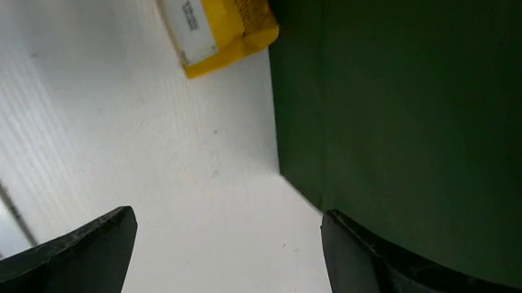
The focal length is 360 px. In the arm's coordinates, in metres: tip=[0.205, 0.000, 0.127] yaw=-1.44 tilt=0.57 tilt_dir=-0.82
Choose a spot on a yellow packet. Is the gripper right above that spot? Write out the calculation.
Yellow packet: pixel (219, 19)
Where the gripper would land: (151, 114)
Offset right in the image ~ 0.037 m
Offset up in the image ~ 0.059 m
Image right, in the arm's axes = (cos(yaw), sin(yaw)) = (cos(-1.44), sin(-1.44)) = (0.130, -0.991)
Image up, in the arm's axes = (-sin(yaw), cos(yaw)) = (0.991, 0.130)
Move = offset right * image right + offset up * image up = 0.037 * (0.130, -0.991) + 0.059 * (0.991, 0.130) = (0.063, -0.029) m
Goal = tip + move = (0.205, 0.000) + (0.063, -0.029) = (0.268, -0.029) m
Distance to move = sqrt(0.063**2 + (-0.029)**2) = 0.069 m
Lined up (within 0.02 m)? 0.069 >= 0.02, so no
